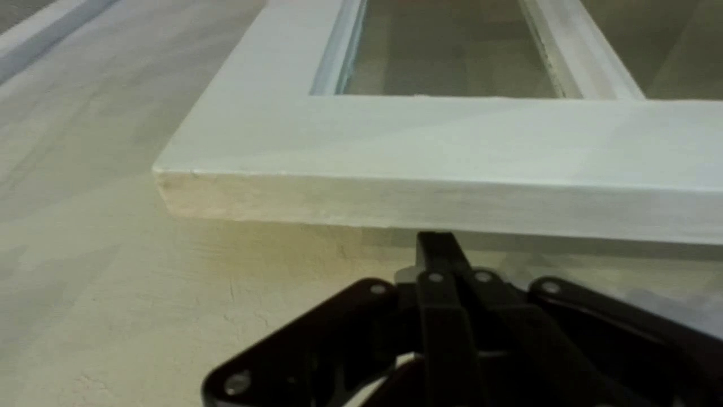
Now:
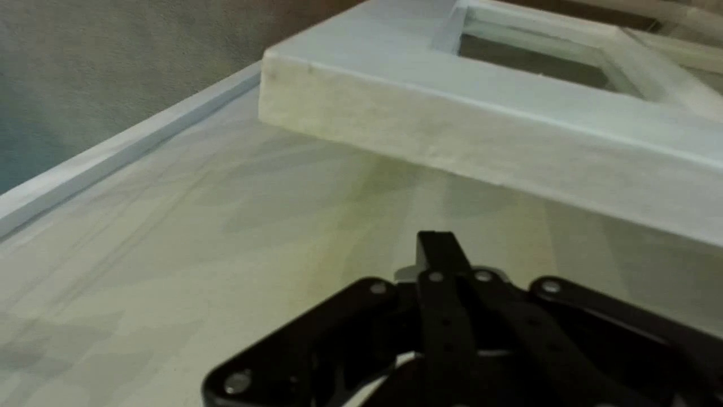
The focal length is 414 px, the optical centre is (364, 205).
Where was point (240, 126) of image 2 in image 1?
[144, 19]
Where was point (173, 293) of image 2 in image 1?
[82, 217]
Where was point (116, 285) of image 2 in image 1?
[14, 217]
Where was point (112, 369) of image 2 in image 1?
[21, 308]
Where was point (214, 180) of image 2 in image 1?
[118, 85]
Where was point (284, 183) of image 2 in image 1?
[202, 81]
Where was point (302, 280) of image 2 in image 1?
hidden
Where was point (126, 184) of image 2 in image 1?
[12, 100]
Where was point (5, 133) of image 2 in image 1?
out of view
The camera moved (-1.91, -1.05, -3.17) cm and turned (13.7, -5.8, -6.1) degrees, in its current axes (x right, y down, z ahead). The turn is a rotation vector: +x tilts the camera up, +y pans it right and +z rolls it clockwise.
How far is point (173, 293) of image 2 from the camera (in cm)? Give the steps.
Match in image 1: (82, 217)
Lens distortion: small
With the camera's turn undone = (82, 217) rotated by (-13.7, 5.8, 6.1) degrees = (128, 287)
Disparity in x = 128 - 173 = -45 px
Pixels from centre = 128 - 364 = -236 px
Depth = (focal length * move right - pixels from centre * move ahead) / disparity = (414 * (-1.91) - (-236) * (-3.17)) / (-45) = (-790.74 - 748.12) / (-45) = -1538.86 / (-45) = 34.2 cm
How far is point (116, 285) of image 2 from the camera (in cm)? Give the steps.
Match in image 1: (14, 217)
Lens distortion: small
With the camera's turn undone = (14, 217) rotated by (-13.7, 5.8, 6.1) degrees = (69, 280)
Disparity in x = 69 - 116 = -47 px
Pixels from centre = 69 - 364 = -295 px
Depth = (focal length * move right - pixels from centre * move ahead) / disparity = (414 * (-1.91) - (-295) * (-3.17)) / (-47) = (-790.74 - 935.15) / (-47) = -1725.89 / (-47) = 36.7 cm
